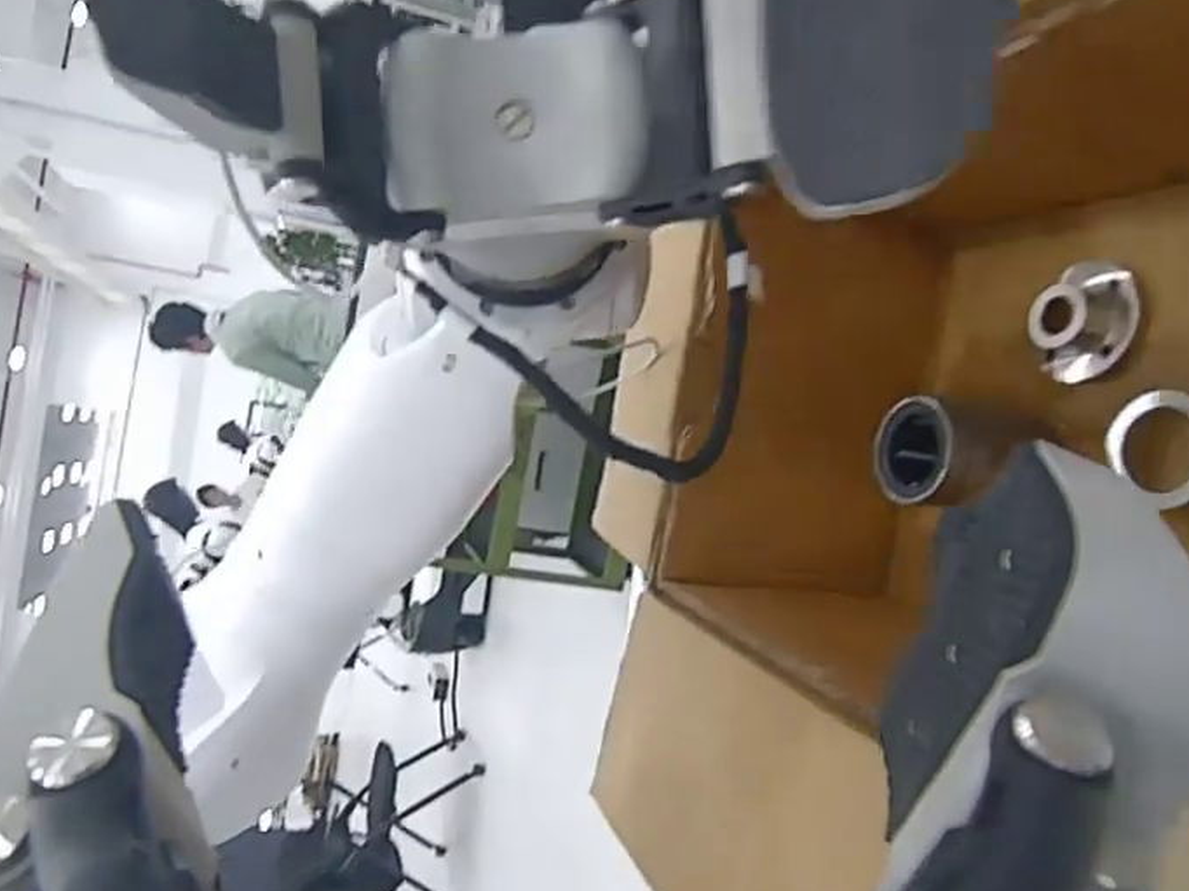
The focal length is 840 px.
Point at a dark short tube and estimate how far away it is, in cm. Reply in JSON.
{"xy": [917, 447], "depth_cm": 42.1}
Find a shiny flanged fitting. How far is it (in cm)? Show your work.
Position in the image: (1080, 319)
Edges: (1065, 272), (1114, 370)
Size in pixels = √((1114 - 1065)² + (370 - 272)²) = 110 px
Actual size ≈ 5.2 cm
Distance from the camera = focal length · actual size / size in pixels = 840 · 5.2 / 110 = 39.7 cm
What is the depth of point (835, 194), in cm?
15.1
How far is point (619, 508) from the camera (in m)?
0.518
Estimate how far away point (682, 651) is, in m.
0.412
